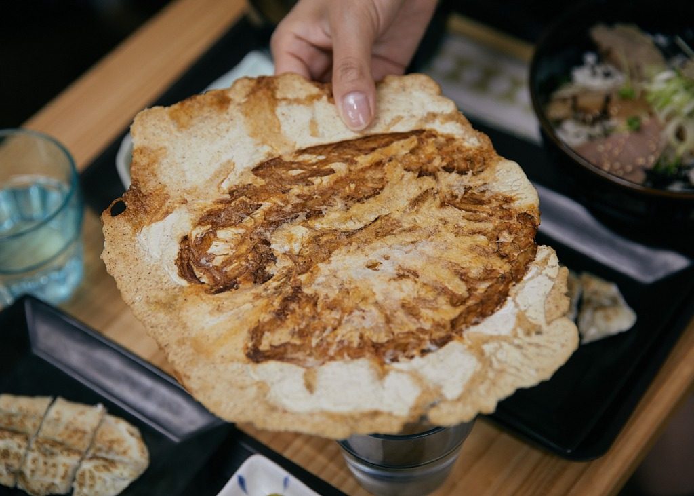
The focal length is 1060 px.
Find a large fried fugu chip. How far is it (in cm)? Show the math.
Pixel: (335, 258)
Endpoints: (119, 199), (574, 328)
Size in the image = √((574 − 119)² + (328 − 199)²) = 473 px
Physical size ≈ 21.0 cm
Depth = focal length × physical size / size in the image = 1060 × 21.0 / 473 = 47.1 cm
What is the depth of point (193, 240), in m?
0.479
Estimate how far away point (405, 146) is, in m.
0.508
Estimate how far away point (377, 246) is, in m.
0.476
